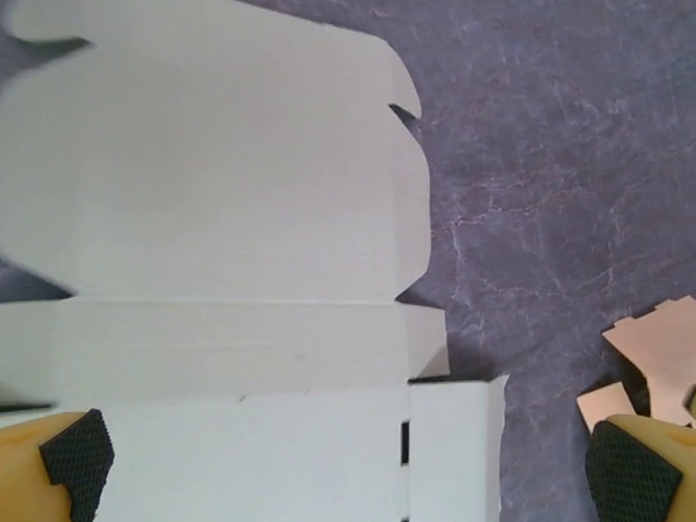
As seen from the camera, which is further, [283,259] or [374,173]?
[374,173]

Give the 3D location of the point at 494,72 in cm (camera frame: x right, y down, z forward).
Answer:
(9.5, -12.2, 31.9)

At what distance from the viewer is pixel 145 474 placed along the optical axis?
0.186 metres

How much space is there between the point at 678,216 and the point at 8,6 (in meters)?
0.454

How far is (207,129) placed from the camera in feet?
0.754

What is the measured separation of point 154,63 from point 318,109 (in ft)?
0.262

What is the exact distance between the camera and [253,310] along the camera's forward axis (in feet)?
0.699

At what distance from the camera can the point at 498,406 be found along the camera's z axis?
0.901 ft

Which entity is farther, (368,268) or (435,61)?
(435,61)

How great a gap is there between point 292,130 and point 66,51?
0.103m

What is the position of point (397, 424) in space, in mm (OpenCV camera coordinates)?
(23, 77, 235)

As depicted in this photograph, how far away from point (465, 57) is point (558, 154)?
95mm

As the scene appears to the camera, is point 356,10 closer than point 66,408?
No

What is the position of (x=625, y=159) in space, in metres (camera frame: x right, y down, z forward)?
(0.209, -0.076, 0.372)

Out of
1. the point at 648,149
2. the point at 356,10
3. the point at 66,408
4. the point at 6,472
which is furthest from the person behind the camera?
the point at 648,149

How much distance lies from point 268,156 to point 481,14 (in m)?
0.185

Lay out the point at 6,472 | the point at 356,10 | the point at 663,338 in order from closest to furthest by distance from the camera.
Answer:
the point at 6,472 < the point at 356,10 < the point at 663,338

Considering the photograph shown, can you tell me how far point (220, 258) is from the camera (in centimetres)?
21.4

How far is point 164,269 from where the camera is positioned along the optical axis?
20.5 centimetres

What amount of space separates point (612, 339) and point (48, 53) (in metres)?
0.360

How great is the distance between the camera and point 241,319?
0.689 feet

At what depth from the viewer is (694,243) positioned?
0.402 metres

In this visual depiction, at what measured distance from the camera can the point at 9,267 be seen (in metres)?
0.192
